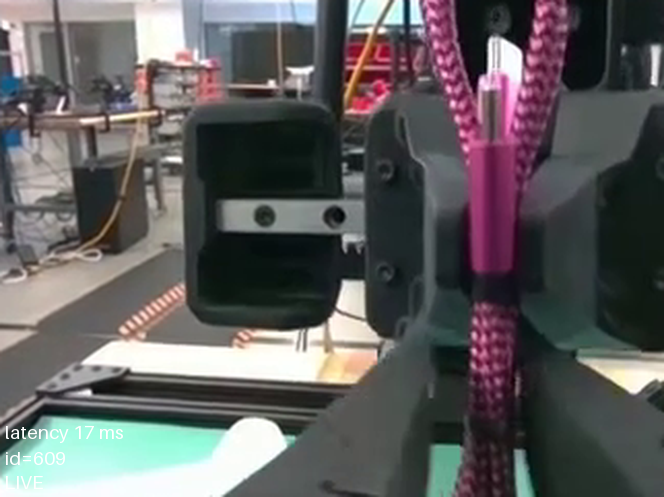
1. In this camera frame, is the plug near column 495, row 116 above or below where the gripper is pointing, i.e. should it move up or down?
up
